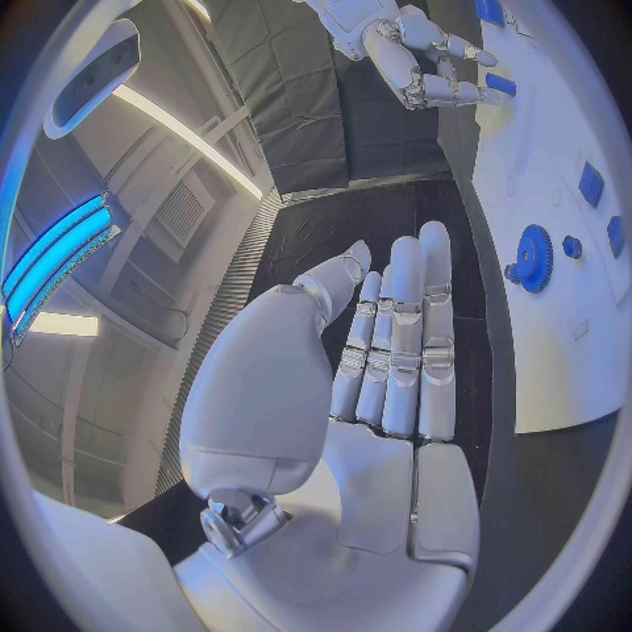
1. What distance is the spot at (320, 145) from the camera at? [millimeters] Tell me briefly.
Measured from the camera, the spot at (320, 145) is 1017 millimeters away.
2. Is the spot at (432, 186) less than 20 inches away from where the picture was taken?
no
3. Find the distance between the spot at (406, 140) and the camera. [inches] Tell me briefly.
From the lens, the spot at (406, 140) is about 32.6 inches away.
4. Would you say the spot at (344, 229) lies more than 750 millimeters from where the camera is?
yes
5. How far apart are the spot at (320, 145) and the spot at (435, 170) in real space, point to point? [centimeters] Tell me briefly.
Measured point to point, the spot at (320, 145) and the spot at (435, 170) are 78.5 centimeters apart.
